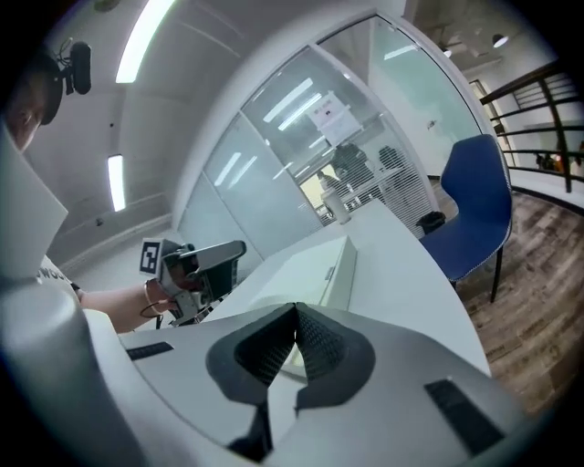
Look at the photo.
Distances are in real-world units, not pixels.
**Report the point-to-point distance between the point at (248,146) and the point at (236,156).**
~22 cm.

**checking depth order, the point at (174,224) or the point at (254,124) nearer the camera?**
The point at (254,124).

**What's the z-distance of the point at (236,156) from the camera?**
~149 cm.

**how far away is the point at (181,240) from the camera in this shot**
~295 cm.

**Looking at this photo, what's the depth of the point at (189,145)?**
~169 cm.

